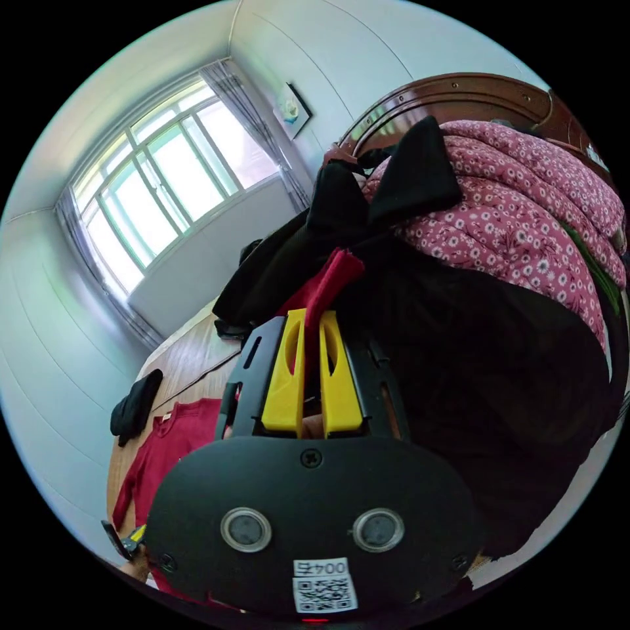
Is the spot at (177, 376) nearer to the camera than the spot at (164, 346), or the other way round?
The spot at (177, 376)
From the camera, how far is the spot at (230, 258), in m?
2.0 m
how far the spot at (230, 258) from the spot at (164, 346)
Report lengths in m.
1.2 m
closest to cam between the spot at (201, 371) and the spot at (180, 233)?
The spot at (201, 371)
Depth estimate for the spot at (155, 281), please. Report lengths in m.
1.7 m
